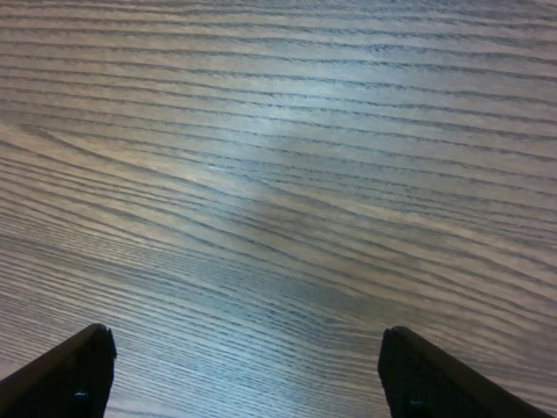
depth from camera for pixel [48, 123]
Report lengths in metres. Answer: approximately 0.221 metres
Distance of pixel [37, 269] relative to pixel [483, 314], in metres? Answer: approximately 0.278 metres
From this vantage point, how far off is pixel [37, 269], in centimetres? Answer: approximately 23.6 centimetres
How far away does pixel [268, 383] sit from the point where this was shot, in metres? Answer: approximately 0.240 metres
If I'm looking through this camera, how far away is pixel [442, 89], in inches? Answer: approximately 8.2 inches
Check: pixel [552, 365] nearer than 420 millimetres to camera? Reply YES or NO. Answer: YES
